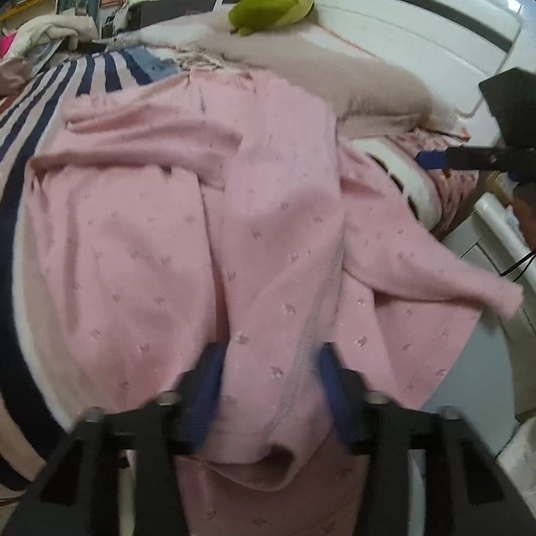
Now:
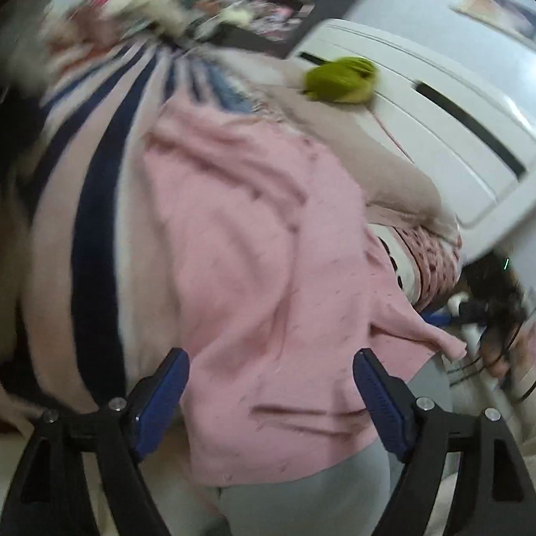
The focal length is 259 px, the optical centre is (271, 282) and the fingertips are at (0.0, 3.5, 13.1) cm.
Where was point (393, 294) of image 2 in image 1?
[406, 229]
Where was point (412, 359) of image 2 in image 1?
[449, 332]
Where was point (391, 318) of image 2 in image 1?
[406, 276]
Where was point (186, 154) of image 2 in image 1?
[78, 163]
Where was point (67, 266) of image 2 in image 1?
out of view
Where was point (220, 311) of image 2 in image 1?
[145, 358]
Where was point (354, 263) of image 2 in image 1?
[326, 206]
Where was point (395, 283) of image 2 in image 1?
[405, 210]
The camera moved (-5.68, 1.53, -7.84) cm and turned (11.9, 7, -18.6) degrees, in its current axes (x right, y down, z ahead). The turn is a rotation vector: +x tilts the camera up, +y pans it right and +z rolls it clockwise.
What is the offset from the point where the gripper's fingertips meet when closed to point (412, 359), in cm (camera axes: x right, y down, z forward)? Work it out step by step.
In image 1: (449, 332)
Lens distortion: significant, but it mostly cancels in the depth
Without the rotation = (449, 332) rotated by (-11.9, -7, 18.6) degrees = (385, 436)
Parallax in y = 436 - 359 = 77 px
Pixels from centre = 436 - 282 = 154 px
Depth = (focal length * move down - pixels from centre * move ahead) / parallax = (259 * 1.53 - 154 * (-7.84)) / 77 = (396.27 - (-1207.36)) / 77 = 1603.63 / 77 = 20.8 cm
Right of the camera ~ 13.1 cm
Down from the camera ~ 7.2 cm
From the fingertips = (right, down, depth) - fingertips = (13.1, 7.2, 20.8) - (0.0, 3.5, 13.1) = (13.1, 3.7, 7.7) cm
Between the fingers? no
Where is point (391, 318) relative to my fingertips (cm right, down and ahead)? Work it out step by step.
In image 1: (406, 276)
Lens distortion: significant, but it mostly cancels in the depth
Without the rotation = (406, 276) rotated by (-11.9, -7, 18.6) degrees = (359, 366)
Parallax in y = 366 - 318 = 48 px
Pixels from centre = 366 - 282 = 84 px
Depth = (focal length * move down - pixels from centre * move ahead) / parallax = (259 * 1.53 - 84 * (-7.84)) / 48 = (396.27 - (-658.56)) / 48 = 1054.83 / 48 = 22.0 cm
Right of the camera ~ 11.0 cm
Down from the camera ~ 3.3 cm
From the fingertips = (right, down, depth) - fingertips = (11.0, 3.3, 22.0) - (0.0, 3.5, 13.1) = (11.0, -0.2, 8.9) cm
Between the fingers? no
